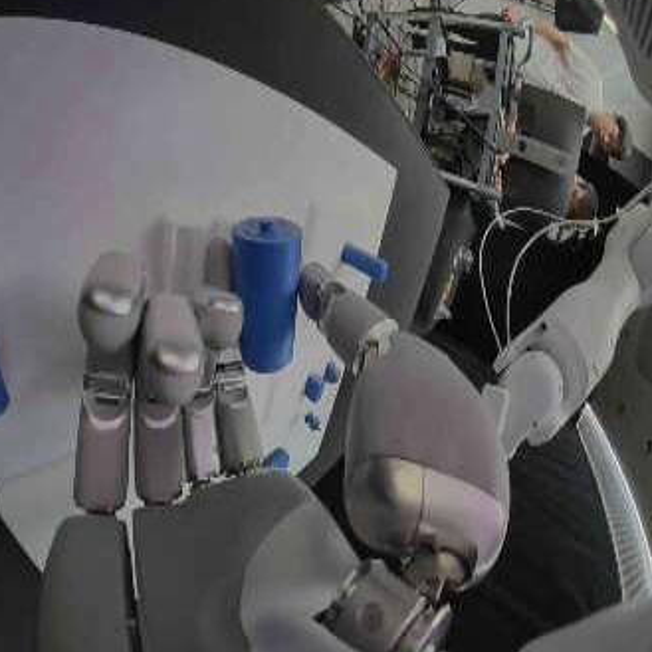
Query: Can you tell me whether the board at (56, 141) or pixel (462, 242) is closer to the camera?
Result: The board at (56, 141).
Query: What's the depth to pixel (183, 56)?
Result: 8.1 centimeters.
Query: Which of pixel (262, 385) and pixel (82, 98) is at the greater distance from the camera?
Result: Pixel (262, 385).
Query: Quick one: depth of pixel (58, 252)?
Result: 6.7 centimeters.
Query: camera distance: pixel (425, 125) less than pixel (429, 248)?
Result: No.
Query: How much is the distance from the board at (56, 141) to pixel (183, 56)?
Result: 6.2 centimeters.
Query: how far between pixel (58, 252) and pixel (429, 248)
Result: 65.7 centimeters.
